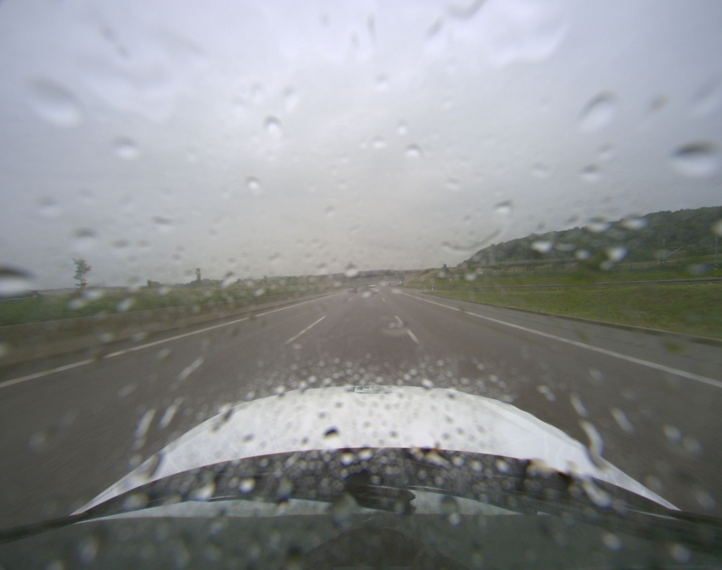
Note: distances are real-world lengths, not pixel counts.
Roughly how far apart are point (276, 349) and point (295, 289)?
72.2 ft

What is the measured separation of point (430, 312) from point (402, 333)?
19.9 feet

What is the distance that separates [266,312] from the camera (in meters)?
15.6

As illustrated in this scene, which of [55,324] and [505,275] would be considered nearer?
[55,324]

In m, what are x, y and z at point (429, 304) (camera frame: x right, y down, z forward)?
(4.63, 1.53, 19.65)

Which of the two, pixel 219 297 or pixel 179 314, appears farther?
pixel 219 297

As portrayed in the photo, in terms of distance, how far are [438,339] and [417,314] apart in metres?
6.12

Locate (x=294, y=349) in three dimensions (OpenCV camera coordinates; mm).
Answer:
(-1689, 1564, 6418)

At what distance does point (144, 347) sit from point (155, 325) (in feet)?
8.09

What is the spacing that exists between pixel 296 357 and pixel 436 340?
3721mm

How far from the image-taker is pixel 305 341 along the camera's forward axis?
7379 millimetres

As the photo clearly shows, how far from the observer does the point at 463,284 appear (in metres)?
60.0

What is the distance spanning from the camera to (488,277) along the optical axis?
176 feet

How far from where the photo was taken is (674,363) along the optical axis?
16.3 ft

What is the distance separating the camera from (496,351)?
6046 millimetres

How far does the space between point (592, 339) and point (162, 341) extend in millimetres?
11711

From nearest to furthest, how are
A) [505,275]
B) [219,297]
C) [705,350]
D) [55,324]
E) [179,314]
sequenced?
[705,350] → [55,324] → [179,314] → [219,297] → [505,275]

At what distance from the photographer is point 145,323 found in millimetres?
8739

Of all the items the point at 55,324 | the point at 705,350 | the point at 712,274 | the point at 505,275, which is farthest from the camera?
the point at 505,275

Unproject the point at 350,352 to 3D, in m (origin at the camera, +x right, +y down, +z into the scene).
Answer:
(-0.34, 1.54, 6.07)

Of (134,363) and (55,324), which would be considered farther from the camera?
(55,324)

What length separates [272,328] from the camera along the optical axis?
32.0 ft

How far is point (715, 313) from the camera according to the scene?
358 inches
